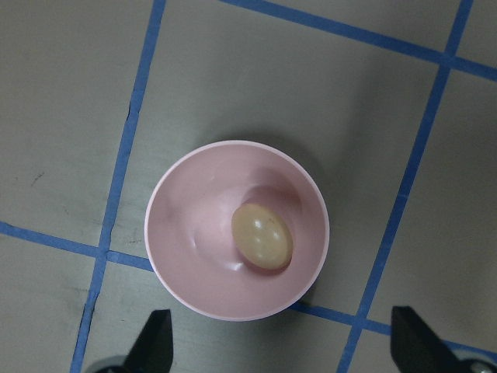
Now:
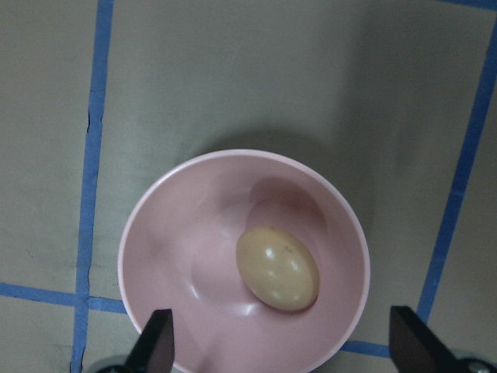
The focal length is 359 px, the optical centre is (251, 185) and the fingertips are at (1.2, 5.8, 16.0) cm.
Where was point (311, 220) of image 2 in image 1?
[291, 203]
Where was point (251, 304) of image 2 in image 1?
[238, 264]
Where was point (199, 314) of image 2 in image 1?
[197, 267]
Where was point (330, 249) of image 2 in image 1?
[303, 226]
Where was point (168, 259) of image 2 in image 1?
[178, 222]
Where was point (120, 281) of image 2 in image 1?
[145, 234]
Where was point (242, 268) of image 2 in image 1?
[235, 234]
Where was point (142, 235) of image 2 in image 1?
[163, 201]
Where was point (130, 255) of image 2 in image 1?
[152, 215]
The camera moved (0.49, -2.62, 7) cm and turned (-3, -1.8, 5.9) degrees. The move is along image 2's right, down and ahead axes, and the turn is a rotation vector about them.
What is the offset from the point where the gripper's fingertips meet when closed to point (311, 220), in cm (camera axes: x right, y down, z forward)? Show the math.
Match in image 1: (291, 203)
Lens distortion: small
Corrected for the turn = (291, 203) rotated by (3, 1.8, -5.9) degrees = (303, 179)
Parallax in y = 179 - 220 = -41 px
Pixels from centre = 179 - 185 = -6 px
Depth = (focal length × move down - pixels from centre × move ahead) / parallax = (359 × (-2.62) - (-6) × 7) / (-41) = (-940.58 - (-42)) / (-41) = -898.58 / (-41) = 21.9 cm
Right of the camera = (x - centre x) × depth / focal length = (311 - 251) × 21.9 / 359 = 3.7 cm
Down from the camera = (y - centre y) × depth / focal length = (220 - 185) × 21.9 / 359 = 2.1 cm
Offset = (right, down, depth) - fingertips = (3.7, 2.1, 21.9) - (1.2, 5.8, 16.0) = (2.5, -3.7, 5.9) cm
Between the fingers? no
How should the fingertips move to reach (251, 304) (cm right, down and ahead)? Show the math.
Match in image 1: (238, 264)
Lens distortion: small
Corrected for the turn = (238, 264) rotated by (3, 1.8, -5.9) degrees = (256, 245)
Parallax in y = 245 - 304 = -59 px
Pixels from centre = 245 - 185 = 60 px
Depth = (focal length × move down - pixels from centre × move ahead) / parallax = (359 × (-2.62) - 60 × 7) / (-59) = (-940.58 - 420) / (-59) = -1360.58 / (-59) = 23.1 cm
Right of the camera = (x - centre x) × depth / focal length = (251 - 251) × 23.1 / 359 = 0.0 cm
Down from the camera = (y - centre y) × depth / focal length = (304 - 185) × 23.1 / 359 = 7.7 cm
Offset = (right, down, depth) - fingertips = (0.0, 7.7, 23.1) - (1.2, 5.8, 16.0) = (-1.2, 1.9, 7.1) cm
Between the fingers? no
